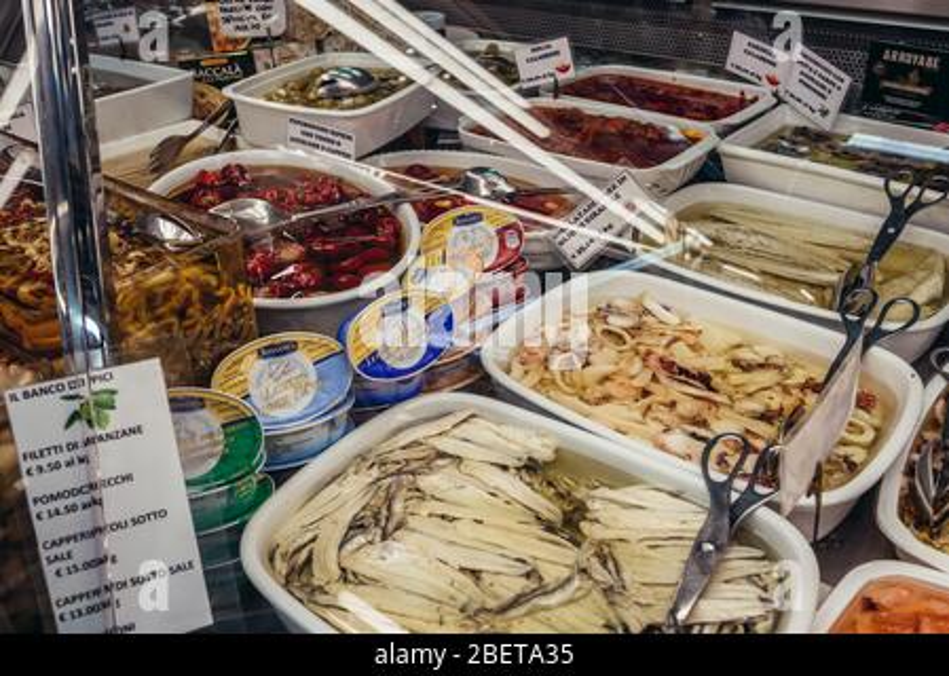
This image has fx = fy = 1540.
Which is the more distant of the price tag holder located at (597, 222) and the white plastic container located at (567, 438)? the price tag holder
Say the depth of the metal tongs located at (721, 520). 38.1 inches
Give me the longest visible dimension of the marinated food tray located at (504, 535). 14.0 inches
